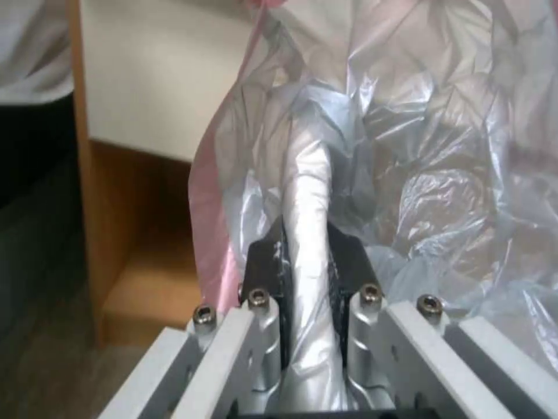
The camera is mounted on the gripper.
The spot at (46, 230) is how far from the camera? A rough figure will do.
Roughly 0.46 m.
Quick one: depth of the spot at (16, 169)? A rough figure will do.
Roughly 0.37 m.
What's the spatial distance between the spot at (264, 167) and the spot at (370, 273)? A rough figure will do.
Roughly 0.07 m.
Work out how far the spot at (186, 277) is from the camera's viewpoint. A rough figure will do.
Roughly 0.52 m.
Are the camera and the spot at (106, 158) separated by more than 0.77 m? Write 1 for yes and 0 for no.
0
